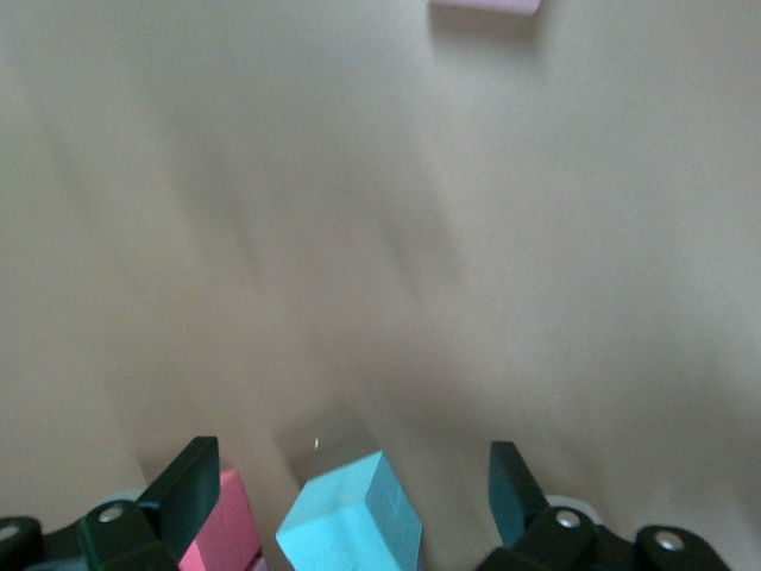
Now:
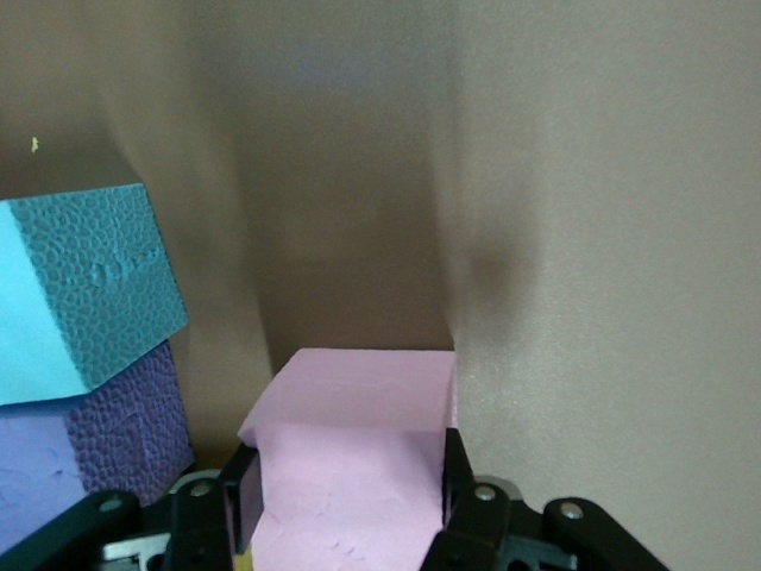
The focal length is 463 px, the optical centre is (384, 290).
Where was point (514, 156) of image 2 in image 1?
[591, 390]
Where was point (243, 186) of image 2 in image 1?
[441, 439]
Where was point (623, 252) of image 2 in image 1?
[673, 426]
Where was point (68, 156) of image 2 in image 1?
[336, 444]
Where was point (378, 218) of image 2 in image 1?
[524, 439]
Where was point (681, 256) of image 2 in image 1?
[709, 421]
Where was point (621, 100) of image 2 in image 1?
[640, 350]
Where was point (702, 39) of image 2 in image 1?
[670, 314]
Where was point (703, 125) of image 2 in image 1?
[690, 352]
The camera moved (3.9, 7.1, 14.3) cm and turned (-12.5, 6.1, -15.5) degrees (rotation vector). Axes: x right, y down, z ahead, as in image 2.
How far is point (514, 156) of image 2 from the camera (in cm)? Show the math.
In image 1: (591, 390)
Lens distortion: small
With the camera's turn undone = (591, 390) rotated by (12.5, -6.1, 15.5) degrees = (511, 328)
Parallax in y = 328 - 156 = 172 px
Pixels from centre = 328 - 290 = 38 px
Depth = (focal length * move down - pixels from centre * move ahead) / parallax = (463 * 7.1 - 38 * 14.3) / 172 = (3287.3 - 543.4) / 172 = 2743.9 / 172 = 16.0 cm
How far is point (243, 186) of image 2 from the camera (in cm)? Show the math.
In image 1: (441, 439)
Lens distortion: small
With the camera's turn undone = (441, 439) rotated by (12.5, -6.1, 15.5) degrees = (364, 337)
Parallax in y = 337 - 186 = 151 px
Pixels from centre = 337 - 290 = 47 px
Depth = (focal length * move down - pixels from centre * move ahead) / parallax = (463 * 7.1 - 47 * 14.3) / 151 = (3287.3 - 672.1) / 151 = 2615.2 / 151 = 17.3 cm
